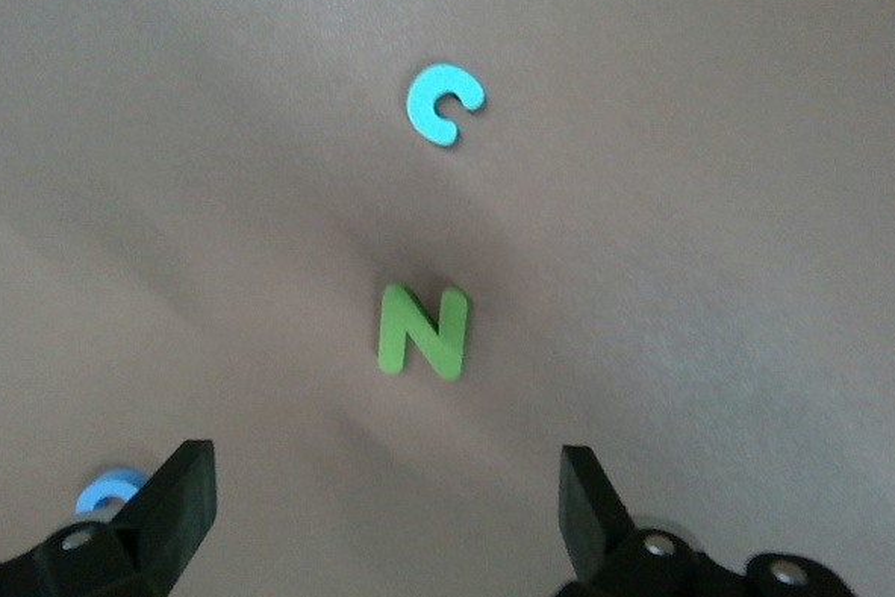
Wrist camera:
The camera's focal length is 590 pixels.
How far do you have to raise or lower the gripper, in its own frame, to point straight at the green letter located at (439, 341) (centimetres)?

2.7 cm up.

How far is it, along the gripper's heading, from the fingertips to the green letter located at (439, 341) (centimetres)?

Approx. 4.2 cm.

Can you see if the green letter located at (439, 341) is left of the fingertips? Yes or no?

No.

